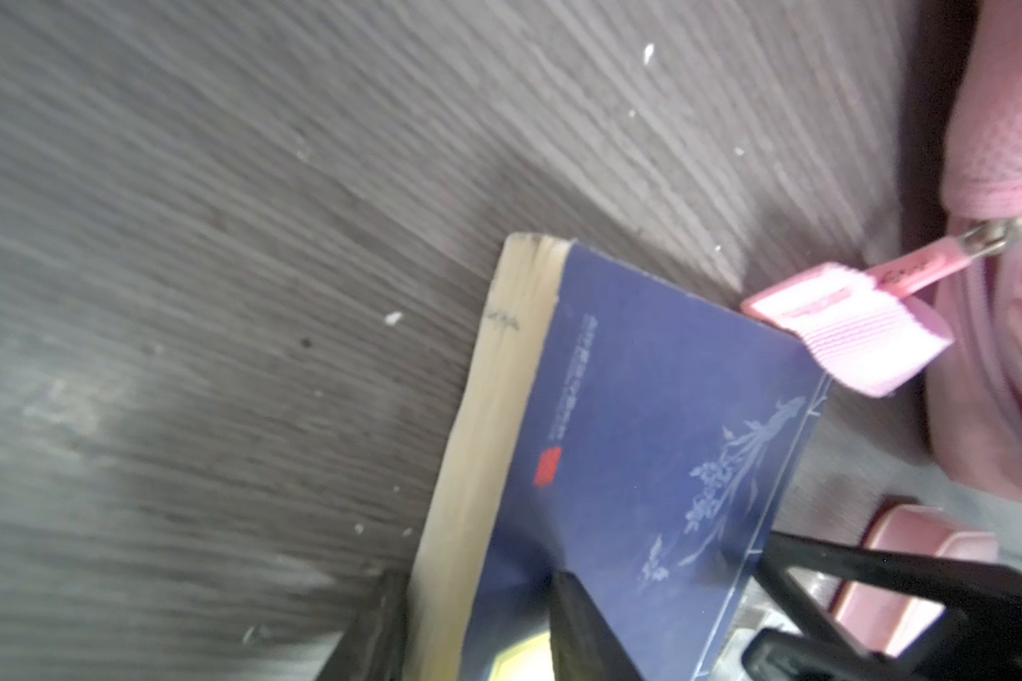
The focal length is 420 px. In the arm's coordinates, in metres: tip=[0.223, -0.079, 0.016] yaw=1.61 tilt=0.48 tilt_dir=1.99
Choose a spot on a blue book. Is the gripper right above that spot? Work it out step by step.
Blue book: at (657, 414)
Spot straight below the gripper: (466, 606)
Offset right in the image: about 0.043 m
Offset up in the image: about 0.039 m
Image right, in the arm's axes = (cos(yaw), sin(yaw)) = (cos(1.61), sin(1.61)) = (-0.039, 0.999)
Image up, in the arm's axes = (-sin(yaw), cos(yaw)) = (-0.999, -0.039)
Move = offset right * image right + offset up * image up = 0.043 * (-0.039, 0.999) + 0.039 * (-0.999, -0.039) = (-0.041, 0.041) m
New position = tip + move = (0.223, -0.079) + (-0.041, 0.041) = (0.182, -0.038) m
Distance to move = sqrt((-0.041)^2 + 0.041^2) = 0.058 m
Lined up (within 0.02 m)? 0.058 >= 0.02, so no
